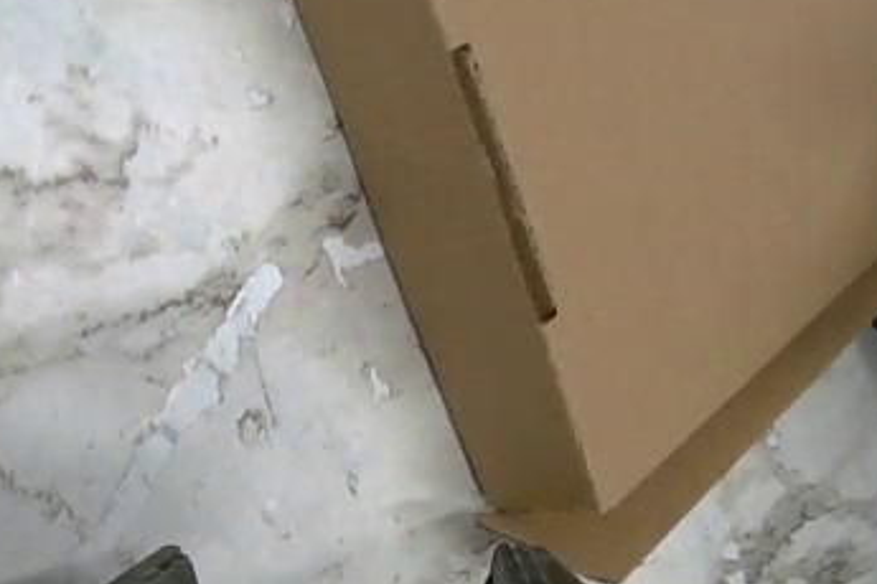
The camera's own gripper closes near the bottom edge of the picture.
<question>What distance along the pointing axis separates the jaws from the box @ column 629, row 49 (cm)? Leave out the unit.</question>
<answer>10.0</answer>
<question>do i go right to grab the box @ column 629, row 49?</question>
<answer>Yes</answer>
